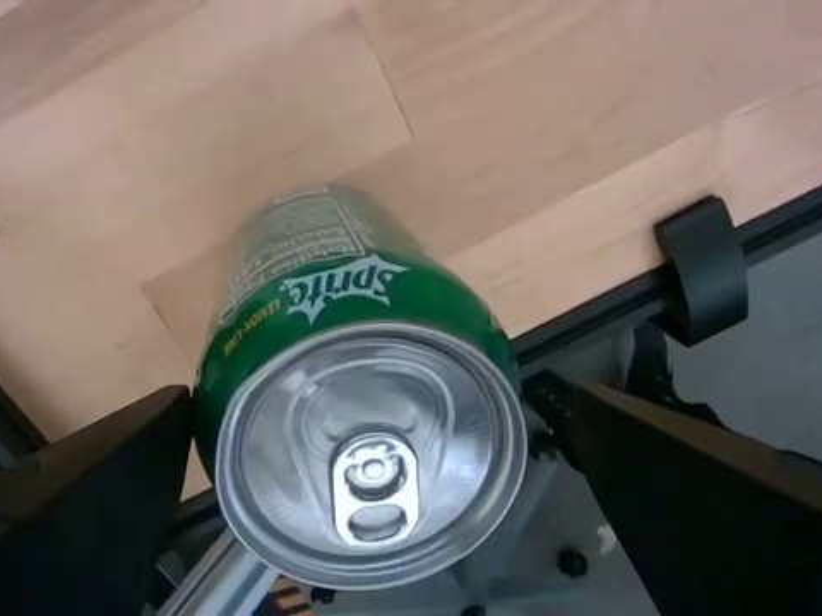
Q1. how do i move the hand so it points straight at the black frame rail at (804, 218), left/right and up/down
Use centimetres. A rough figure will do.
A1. 18 centimetres to the right and 2 centimetres up

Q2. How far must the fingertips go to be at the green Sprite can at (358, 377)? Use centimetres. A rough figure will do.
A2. 2 centimetres

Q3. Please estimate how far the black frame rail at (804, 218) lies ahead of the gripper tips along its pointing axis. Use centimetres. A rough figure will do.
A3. 12 centimetres

